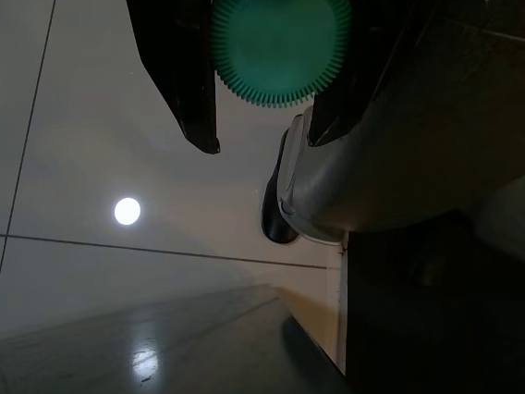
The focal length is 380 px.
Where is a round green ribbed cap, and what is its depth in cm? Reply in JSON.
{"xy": [279, 18], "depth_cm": 7.6}
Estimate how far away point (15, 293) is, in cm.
61.0
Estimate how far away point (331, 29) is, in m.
0.077
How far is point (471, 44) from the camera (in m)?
0.088
